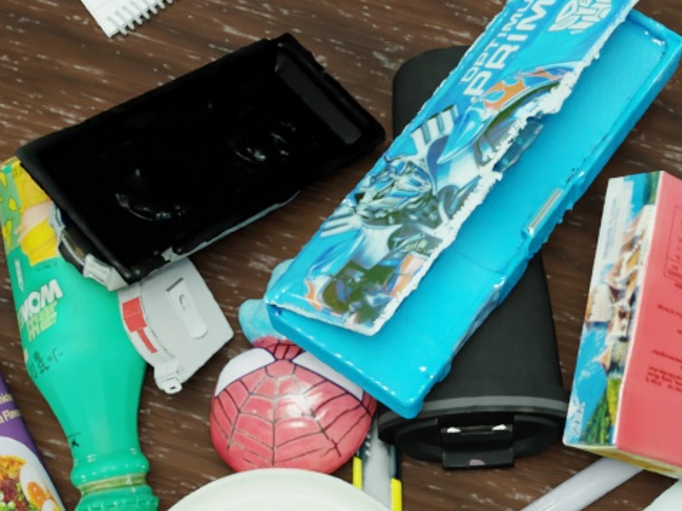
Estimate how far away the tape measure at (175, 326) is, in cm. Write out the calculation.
Edge pixels: (121, 289), (180, 390)
Actual size across the line of sight ≈ 6.4 cm
Apparent size = √((180 − 121)² + (390 − 289)²) = 117 px
Focal length ≈ 1310 px
Depth = focal length × actual size / apparent size = 1310 × 6.4 / 117 = 71.7 cm
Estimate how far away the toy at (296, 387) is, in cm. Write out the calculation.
Edge pixels: (261, 299), (261, 469)
Actual size across the line of sight ≈ 9.4 cm
Apparent size = 469 − 299 = 170 px
Depth = focal length × actual size / apparent size = 1310 × 9.4 / 170 = 72.4 cm
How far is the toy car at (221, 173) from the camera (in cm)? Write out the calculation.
Edge pixels: (57, 243), (355, 101)
Actual size across the line of sight ≈ 17.9 cm
Apparent size = √((355 − 57)² + (243 − 101)²) = 330 px
Depth = focal length × actual size / apparent size = 1310 × 17.9 / 330 = 71.1 cm
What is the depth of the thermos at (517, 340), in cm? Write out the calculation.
Edge pixels: (464, 46), (448, 469)
Actual size across the line of sight ≈ 23.1 cm
Apparent size = √((464 − 448)² + (469 − 46)²) = 423 px
Depth = focal length × actual size / apparent size = 1310 × 23.1 / 423 = 71.5 cm
